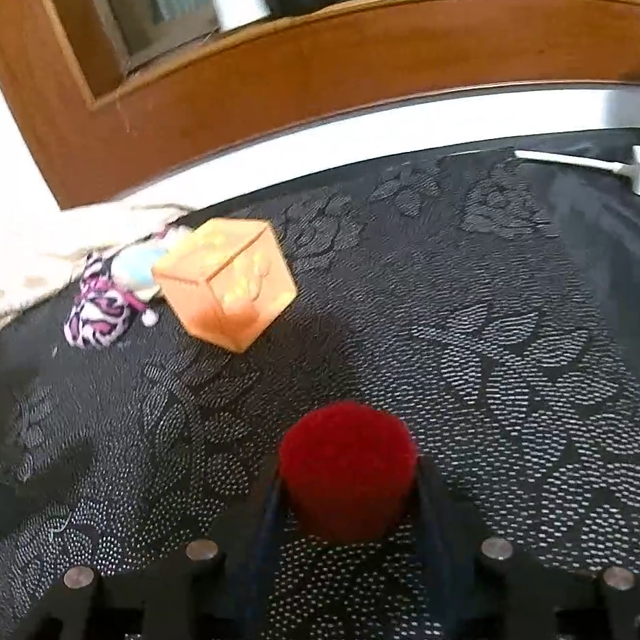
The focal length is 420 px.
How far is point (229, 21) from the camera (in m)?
0.291
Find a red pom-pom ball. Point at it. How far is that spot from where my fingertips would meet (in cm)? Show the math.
Where the fingertips would meet: at (349, 477), depth ≈ 12.9 cm
Red pom-pom ball: at (349, 455), depth ≈ 11.0 cm
Forward = object depth - fingertip depth = 11.0 - 12.9 = -1.9 cm
Right of the fingertips ≈ 0.0 cm
Down from the fingertips ≈ -1.2 cm
Straight-line distance = sqrt(forward^2 + right^2 + down^2) = sqrt((-1.9)^2 + 0.0^2 + (-1.2)^2) = 2.2 cm
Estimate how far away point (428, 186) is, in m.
0.293
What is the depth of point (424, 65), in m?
0.319
